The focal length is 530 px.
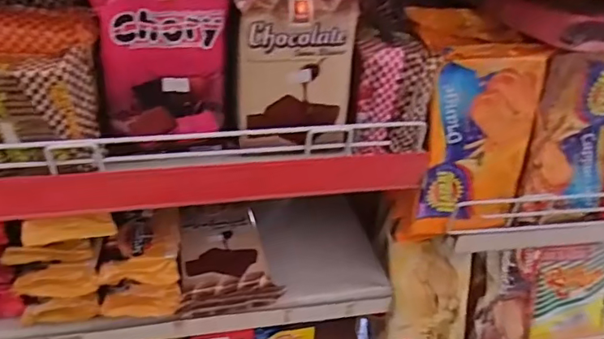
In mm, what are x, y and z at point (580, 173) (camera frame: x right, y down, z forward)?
(303, 5, 591)

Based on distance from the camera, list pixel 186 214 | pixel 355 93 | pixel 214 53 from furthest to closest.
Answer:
pixel 186 214 → pixel 355 93 → pixel 214 53

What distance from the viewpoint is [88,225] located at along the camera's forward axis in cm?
48.9

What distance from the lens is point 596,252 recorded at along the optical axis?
68.2 centimetres

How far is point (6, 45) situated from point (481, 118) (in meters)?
0.428

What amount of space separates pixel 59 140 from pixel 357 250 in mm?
410

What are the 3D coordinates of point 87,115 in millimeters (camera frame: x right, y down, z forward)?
(-179, -45, 436)

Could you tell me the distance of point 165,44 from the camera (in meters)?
0.428

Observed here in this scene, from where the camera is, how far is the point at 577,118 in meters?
0.562

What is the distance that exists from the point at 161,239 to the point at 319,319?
0.212 metres

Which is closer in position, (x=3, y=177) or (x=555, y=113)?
(x=3, y=177)

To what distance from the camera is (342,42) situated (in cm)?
44.0

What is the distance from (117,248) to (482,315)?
0.465 meters

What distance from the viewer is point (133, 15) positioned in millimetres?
408

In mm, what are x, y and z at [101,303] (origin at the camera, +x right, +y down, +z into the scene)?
(-214, 143, 546)

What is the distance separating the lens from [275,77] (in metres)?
0.452

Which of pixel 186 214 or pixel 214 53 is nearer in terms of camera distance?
pixel 214 53

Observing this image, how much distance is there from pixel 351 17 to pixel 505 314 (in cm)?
47.0

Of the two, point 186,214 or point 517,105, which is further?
point 186,214

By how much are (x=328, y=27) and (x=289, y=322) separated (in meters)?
0.349

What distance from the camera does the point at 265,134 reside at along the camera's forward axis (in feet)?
1.608

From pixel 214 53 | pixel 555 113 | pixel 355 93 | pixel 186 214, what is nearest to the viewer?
pixel 214 53

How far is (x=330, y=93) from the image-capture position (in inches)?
18.54
